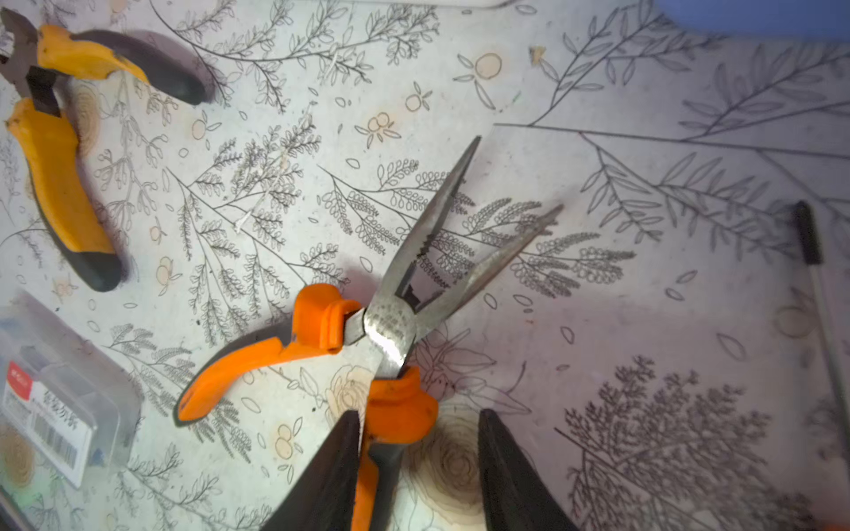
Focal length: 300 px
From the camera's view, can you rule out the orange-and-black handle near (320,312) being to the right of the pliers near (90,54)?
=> no
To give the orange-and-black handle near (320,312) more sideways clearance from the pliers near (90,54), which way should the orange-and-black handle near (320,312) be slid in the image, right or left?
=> right
